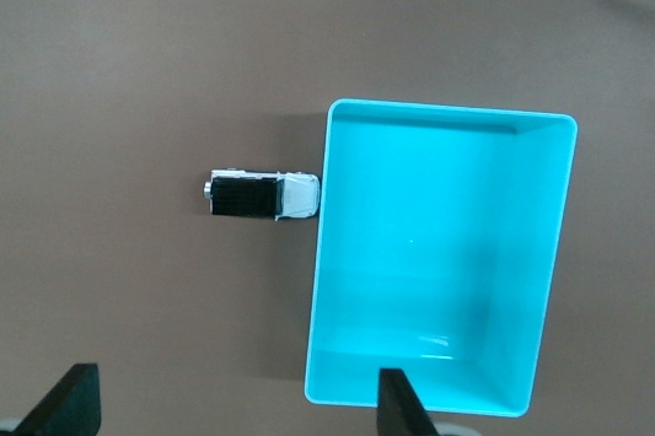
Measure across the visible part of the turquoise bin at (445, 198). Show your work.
Real span ≈ 25.2 cm
Opposite edges: (317, 248), (552, 268)
Apparent span = √((552 − 317)² + (268 − 248)²) = 236 px
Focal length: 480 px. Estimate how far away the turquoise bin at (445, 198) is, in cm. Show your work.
Depth = focal length × real span / apparent span = 480 × 25.2 / 236 = 51.3 cm
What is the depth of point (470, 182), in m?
0.563
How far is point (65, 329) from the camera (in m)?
0.606
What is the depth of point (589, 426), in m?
0.613
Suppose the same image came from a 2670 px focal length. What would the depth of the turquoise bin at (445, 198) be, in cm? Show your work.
Depth = focal length × real span / apparent span = 2670 × 25.2 / 236 = 285.1 cm
